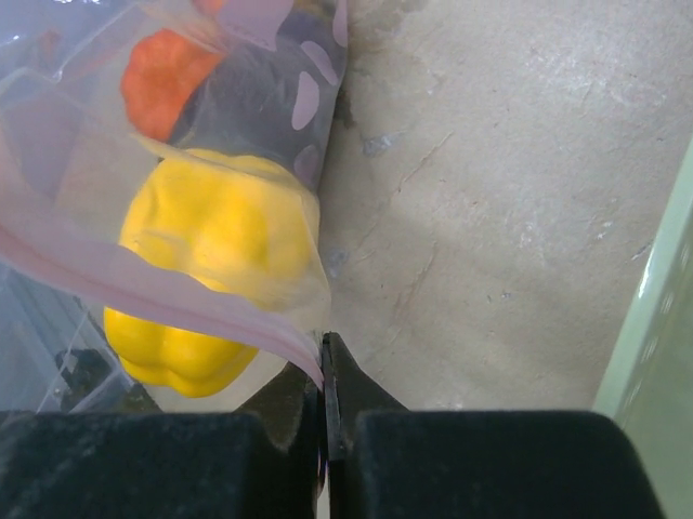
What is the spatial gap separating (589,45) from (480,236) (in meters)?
0.096

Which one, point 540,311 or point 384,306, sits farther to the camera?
point 384,306

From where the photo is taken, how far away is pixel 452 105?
0.802ft

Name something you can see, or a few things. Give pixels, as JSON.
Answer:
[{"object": "yellow pepper", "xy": [207, 260]}]

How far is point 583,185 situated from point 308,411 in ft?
0.575

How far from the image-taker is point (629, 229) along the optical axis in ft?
0.647

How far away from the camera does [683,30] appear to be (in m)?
0.193

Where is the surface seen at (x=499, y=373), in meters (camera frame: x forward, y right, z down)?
(0.220, 0.071, 0.053)

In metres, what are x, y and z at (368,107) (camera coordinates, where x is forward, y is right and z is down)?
(0.272, 0.012, -0.087)

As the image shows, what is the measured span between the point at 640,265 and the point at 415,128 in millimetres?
126

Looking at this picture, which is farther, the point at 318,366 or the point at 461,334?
the point at 461,334

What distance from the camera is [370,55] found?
0.274 meters

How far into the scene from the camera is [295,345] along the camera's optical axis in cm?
12.1

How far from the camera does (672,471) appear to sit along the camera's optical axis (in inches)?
7.13

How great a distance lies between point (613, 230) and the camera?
0.657ft

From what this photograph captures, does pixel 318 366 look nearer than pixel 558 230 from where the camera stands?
Yes

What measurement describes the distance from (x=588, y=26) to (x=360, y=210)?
0.452ft

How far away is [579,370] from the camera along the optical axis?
0.202 meters
